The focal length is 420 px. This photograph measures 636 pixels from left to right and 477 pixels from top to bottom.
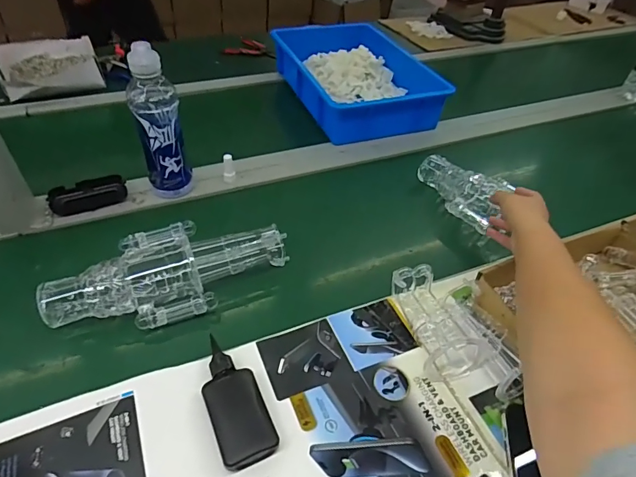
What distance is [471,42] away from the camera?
4.368 feet

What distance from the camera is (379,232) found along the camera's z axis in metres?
0.706

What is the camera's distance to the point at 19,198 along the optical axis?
608 mm

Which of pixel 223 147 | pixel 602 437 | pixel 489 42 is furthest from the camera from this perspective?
pixel 489 42

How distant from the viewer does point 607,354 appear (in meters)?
0.291

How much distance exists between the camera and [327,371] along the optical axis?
1.580 ft

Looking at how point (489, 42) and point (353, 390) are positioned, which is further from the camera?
point (489, 42)

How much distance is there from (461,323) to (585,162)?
85.5 cm

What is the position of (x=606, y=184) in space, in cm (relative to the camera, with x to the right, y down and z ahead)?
(77.1, -14.5, 112.2)

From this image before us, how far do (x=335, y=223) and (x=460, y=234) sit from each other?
20.9 centimetres

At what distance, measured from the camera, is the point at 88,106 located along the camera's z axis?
918 mm

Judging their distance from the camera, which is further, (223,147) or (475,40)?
(475,40)

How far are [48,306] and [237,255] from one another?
8.84 inches

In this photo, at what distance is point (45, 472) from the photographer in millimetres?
391

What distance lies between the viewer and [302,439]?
16.75 inches

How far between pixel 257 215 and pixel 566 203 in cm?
84.4

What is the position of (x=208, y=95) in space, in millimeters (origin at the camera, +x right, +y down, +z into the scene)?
(-248, -323, 948)

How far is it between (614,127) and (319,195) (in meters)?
0.893

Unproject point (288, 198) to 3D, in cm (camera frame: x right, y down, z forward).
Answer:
(-5.0, -6.8, 70.5)

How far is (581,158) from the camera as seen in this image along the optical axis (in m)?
1.103

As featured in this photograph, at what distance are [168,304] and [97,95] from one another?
661 mm

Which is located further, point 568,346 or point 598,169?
point 598,169

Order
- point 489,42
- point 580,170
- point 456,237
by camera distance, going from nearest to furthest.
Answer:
point 456,237 → point 580,170 → point 489,42
